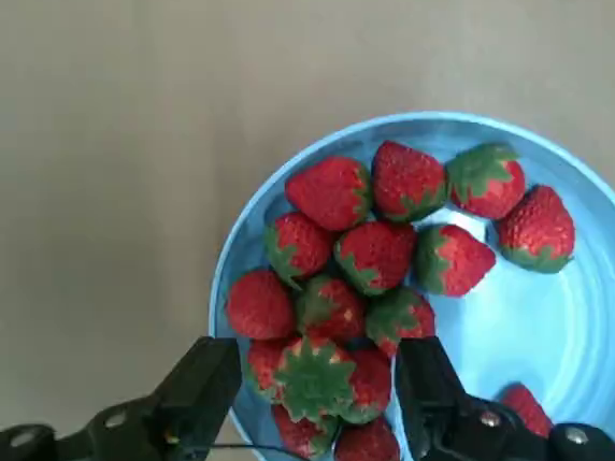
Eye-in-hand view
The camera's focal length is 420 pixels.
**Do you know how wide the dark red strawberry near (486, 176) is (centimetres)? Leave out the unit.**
2.9

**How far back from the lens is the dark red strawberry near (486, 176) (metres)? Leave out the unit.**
0.162

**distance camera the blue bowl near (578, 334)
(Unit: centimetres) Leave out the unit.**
19.4

